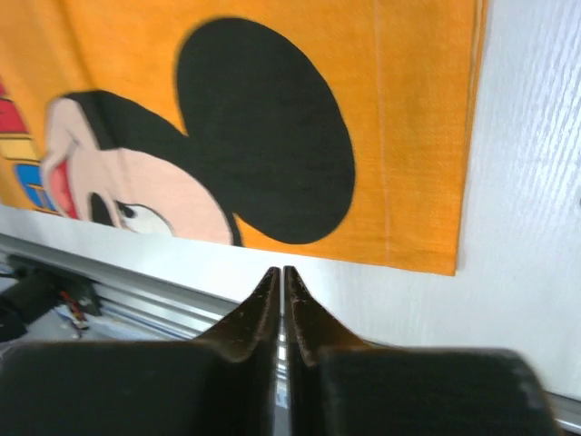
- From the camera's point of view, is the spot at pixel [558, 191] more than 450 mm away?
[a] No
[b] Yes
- a
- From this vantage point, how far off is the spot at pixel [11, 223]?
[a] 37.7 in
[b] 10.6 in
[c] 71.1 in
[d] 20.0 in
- d
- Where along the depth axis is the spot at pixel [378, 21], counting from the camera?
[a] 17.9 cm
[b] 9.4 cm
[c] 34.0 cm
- a
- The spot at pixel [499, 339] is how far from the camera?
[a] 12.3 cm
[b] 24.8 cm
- b
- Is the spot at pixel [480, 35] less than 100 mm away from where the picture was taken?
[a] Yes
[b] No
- b
